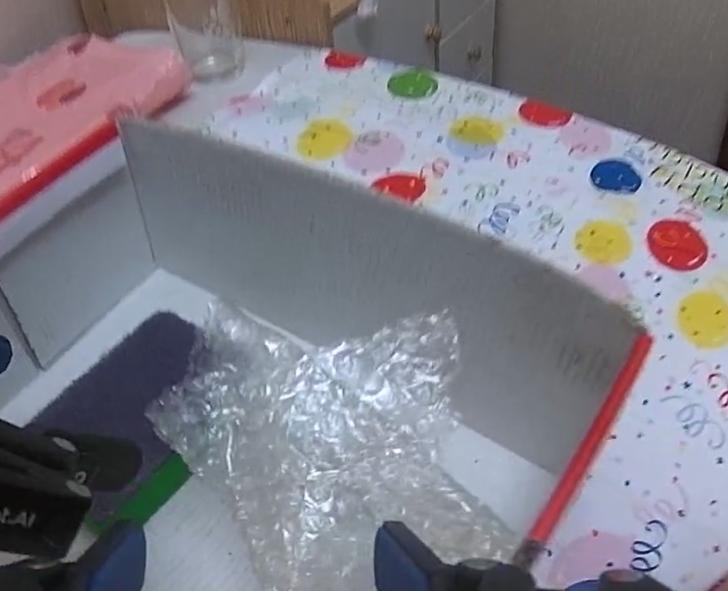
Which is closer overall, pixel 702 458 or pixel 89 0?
pixel 702 458

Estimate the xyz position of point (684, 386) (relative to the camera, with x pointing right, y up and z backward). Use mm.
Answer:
(173, -43, -326)

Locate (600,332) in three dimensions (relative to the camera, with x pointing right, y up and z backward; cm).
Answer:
(8.5, -1.1, -23.0)

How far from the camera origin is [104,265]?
350 mm

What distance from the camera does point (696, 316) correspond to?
360 mm

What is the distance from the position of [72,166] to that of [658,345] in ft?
1.05

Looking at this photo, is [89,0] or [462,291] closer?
[462,291]

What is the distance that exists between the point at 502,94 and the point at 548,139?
0.07 m

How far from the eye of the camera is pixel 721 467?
29.2 cm

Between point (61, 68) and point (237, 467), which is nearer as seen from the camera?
point (237, 467)

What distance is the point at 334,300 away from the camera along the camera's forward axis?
1.027ft

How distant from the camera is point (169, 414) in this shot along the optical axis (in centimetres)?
24.3

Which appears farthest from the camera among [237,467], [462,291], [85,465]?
[462,291]

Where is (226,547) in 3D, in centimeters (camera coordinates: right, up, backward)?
(-5.7, -10.8, -26.7)

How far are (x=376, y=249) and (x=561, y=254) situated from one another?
0.540 feet

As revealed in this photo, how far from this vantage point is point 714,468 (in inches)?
11.49

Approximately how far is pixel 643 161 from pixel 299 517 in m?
0.38

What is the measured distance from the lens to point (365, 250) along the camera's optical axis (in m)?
0.28

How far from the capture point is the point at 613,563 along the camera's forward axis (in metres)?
0.26

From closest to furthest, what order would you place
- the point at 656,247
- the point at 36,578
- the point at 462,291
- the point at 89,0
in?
the point at 36,578 < the point at 462,291 < the point at 656,247 < the point at 89,0

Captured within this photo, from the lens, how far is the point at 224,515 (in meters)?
0.28

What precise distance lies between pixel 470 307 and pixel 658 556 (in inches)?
5.56

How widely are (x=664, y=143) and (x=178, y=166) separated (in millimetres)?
1029
